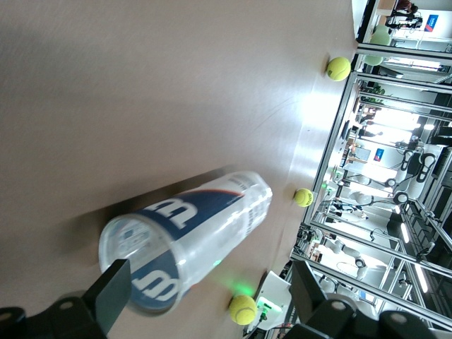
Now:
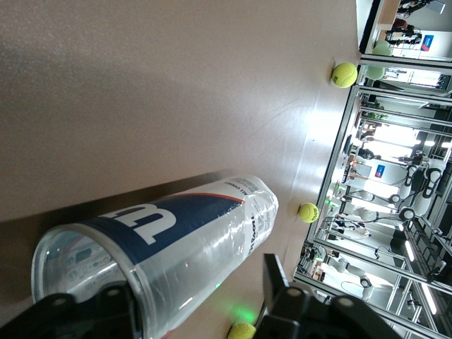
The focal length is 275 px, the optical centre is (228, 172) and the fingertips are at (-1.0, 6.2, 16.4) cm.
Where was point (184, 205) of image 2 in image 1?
[201, 199]
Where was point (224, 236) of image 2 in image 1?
[229, 222]
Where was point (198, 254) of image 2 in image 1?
[211, 235]
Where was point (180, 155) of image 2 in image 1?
[194, 157]
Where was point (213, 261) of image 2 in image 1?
[221, 241]
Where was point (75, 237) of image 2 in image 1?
[126, 222]
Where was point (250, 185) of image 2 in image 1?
[248, 181]
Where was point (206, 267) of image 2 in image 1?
[216, 245]
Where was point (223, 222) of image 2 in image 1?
[228, 212]
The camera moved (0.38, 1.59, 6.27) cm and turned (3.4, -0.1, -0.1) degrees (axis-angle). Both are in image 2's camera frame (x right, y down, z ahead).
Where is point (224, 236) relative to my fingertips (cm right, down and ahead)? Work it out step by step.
Same point in image 1: (229, 222)
Lens distortion: small
Without the rotation = (229, 222) rotated by (-3.4, 0.1, 0.1) degrees = (229, 239)
Parallax in x = 229 − 224 = 5 px, too small to triangulate
Depth by eye ≈ 17.7 cm
Right of the camera = (x − centre x) × depth / focal length = (224 − 228) × 17.7 / 275 = -0.3 cm
Down from the camera = (y − centre y) × depth / focal length = (236 − 172) × 17.7 / 275 = 4.1 cm
Offset = (right, down, depth) − fingertips = (-0.3, 4.1, 17.7) − (-1.0, 6.2, 16.4) = (0.7, -2.1, 1.3) cm
Is that point where the fingertips would close? no
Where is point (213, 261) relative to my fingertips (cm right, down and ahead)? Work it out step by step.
Same point in image 1: (221, 241)
Lens distortion: small
Without the rotation = (221, 241) rotated by (-3.4, 0.1, 0.1) degrees = (221, 259)
Parallax in x = 221 − 213 = 8 px, too small to triangulate
Depth by eye ≈ 16.3 cm
Right of the camera = (x − centre x) × depth / focal length = (213 − 228) × 16.3 / 275 = -0.9 cm
Down from the camera = (y − centre y) × depth / focal length = (261 − 172) × 16.3 / 275 = 5.3 cm
Offset = (right, down, depth) − fingertips = (-0.9, 5.3, 16.3) − (-1.0, 6.2, 16.4) = (0.1, -0.9, -0.1) cm
Is that point where the fingertips would close? yes
